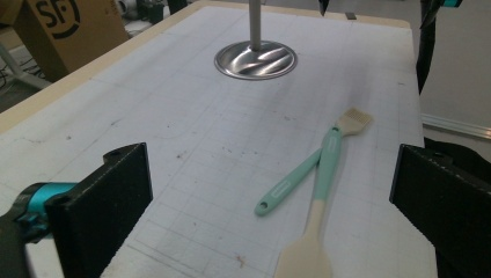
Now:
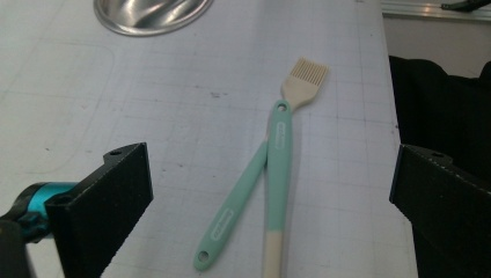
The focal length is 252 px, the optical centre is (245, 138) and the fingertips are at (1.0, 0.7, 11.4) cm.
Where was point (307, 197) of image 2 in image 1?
[347, 190]
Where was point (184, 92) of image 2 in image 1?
[265, 113]
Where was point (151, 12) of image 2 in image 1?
[250, 66]
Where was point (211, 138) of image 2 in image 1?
[280, 141]
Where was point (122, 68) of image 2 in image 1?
[225, 93]
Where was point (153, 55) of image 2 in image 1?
[247, 89]
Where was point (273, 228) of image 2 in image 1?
[319, 198]
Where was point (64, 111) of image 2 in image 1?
[183, 108]
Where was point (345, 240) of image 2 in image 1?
[375, 223]
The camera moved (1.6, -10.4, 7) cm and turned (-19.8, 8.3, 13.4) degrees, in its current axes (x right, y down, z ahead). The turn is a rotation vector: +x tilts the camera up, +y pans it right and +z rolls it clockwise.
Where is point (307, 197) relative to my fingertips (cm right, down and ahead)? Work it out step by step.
In image 1: (347, 190)
Lens distortion: small
With the camera's turn undone = (347, 190) rotated by (19.8, -8.3, -13.4) degrees = (306, 82)
Parallax in y = 82 - 197 = -115 px
Pixels from centre = 82 - 138 = -56 px
Depth = (focal length * move down - pixels from centre * move ahead) / parallax = (252 * (-10.4) - (-56) * 7) / (-115) = (-2620.8 - (-392)) / (-115) = -2228.8 / (-115) = 19.4 cm
Right of the camera = (x - centre x) * depth / focal length = (307 - 245) * 19.4 / 252 = 4.8 cm
Down from the camera = (y - centre y) * depth / focal length = (197 - 138) * 19.4 / 252 = 4.5 cm
Offset = (right, down, depth) - fingertips = (4.8, 4.5, 19.4) - (1.0, 0.7, 11.4) = (3.8, 3.8, 8.0) cm
Between the fingers? no
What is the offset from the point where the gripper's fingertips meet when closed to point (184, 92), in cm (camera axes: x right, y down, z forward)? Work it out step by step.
In image 1: (265, 113)
Lens distortion: small
With the camera's turn undone = (265, 113) rotated by (19.8, -8.3, -13.4) degrees = (211, 19)
Parallax in y = 19 - 92 = -73 px
Pixels from centre = 19 - 138 = -119 px
Depth = (focal length * move down - pixels from centre * move ahead) / parallax = (252 * (-10.4) - (-119) * 7) / (-73) = (-2620.8 - (-833)) / (-73) = -1787.8 / (-73) = 24.5 cm
Right of the camera = (x - centre x) * depth / focal length = (184 - 245) * 24.5 / 252 = -5.9 cm
Down from the camera = (y - centre y) * depth / focal length = (92 - 138) * 24.5 / 252 = -4.5 cm
Offset = (right, down, depth) - fingertips = (-5.9, -4.5, 24.5) - (1.0, 0.7, 11.4) = (-6.9, -5.2, 13.1) cm
Between the fingers? no
